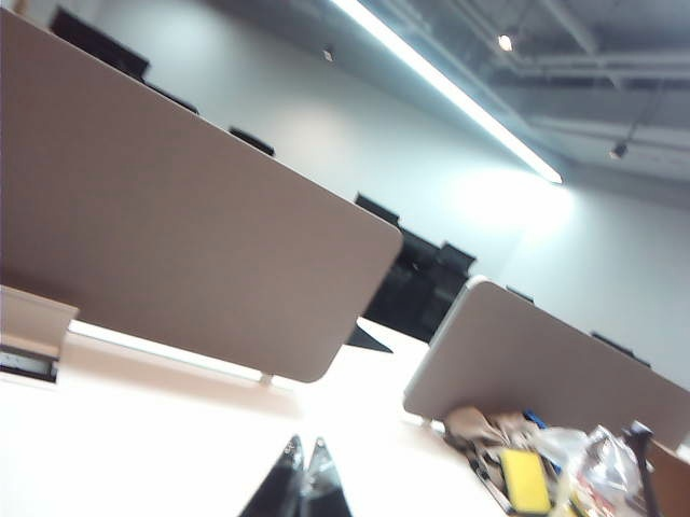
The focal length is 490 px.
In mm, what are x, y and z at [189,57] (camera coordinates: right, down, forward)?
(-1669, -2049, 4977)

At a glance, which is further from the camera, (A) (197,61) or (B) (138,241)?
(A) (197,61)

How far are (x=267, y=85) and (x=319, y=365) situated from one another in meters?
4.86

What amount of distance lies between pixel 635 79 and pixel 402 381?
4.43 metres

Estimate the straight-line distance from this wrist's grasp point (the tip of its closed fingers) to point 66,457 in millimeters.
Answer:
479

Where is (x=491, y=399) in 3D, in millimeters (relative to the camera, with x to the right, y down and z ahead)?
(300, 306, 1078)

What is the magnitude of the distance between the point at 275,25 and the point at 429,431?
5.07 m

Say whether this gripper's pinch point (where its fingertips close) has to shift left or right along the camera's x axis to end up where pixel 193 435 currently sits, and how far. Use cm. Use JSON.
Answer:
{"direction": "left", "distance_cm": 18.7}

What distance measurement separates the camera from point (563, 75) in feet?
16.01

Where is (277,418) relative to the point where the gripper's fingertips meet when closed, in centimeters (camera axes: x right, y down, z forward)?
(-10.8, 20.6, 65.7)

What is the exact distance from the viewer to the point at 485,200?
19.940 feet

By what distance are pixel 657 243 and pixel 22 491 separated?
571.3 centimetres

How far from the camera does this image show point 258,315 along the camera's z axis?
2.557 ft

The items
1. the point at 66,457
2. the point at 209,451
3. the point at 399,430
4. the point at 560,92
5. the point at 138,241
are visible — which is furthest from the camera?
the point at 560,92

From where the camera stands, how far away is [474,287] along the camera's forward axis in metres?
0.95

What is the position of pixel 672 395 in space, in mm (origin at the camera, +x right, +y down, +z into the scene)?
(879, 377, 1358)

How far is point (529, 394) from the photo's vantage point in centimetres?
111.9

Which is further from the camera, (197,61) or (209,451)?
(197,61)

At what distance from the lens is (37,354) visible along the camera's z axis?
594 millimetres

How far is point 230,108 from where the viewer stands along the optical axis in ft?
16.85

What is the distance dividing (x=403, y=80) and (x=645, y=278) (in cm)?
333.5

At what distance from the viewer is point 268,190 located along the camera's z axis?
2.348 ft

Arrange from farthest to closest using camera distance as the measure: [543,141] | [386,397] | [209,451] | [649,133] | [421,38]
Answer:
[543,141] > [421,38] > [649,133] > [386,397] > [209,451]

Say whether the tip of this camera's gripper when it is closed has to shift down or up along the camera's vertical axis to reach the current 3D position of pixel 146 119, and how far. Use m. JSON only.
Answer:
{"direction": "up", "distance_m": 0.215}

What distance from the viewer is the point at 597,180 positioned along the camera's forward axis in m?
5.83

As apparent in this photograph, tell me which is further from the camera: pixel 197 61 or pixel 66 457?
pixel 197 61

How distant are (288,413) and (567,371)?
701 mm
